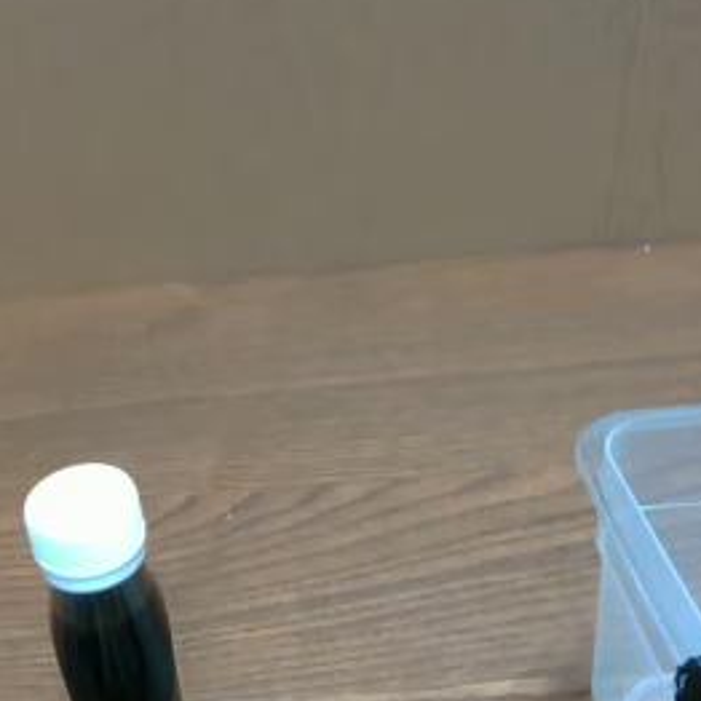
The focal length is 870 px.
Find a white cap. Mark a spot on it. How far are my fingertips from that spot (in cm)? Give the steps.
Where the fingertips would meet: pixel (243, 687), depth ≈ 9.5 cm
White cap: pixel (84, 523), depth ≈ 21.2 cm
Ahead = object depth - fingertip depth = 21.2 - 9.5 = 11.7 cm
Right of the fingertips ≈ -4.0 cm
Down from the fingertips ≈ 0.1 cm
Total distance = √(ahead² + right² + down²) = √(11.7² + (-4.0)² + 0.1²) = 12.4 cm
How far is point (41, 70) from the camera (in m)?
0.539
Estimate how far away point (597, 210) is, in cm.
59.2
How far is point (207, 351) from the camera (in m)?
0.522
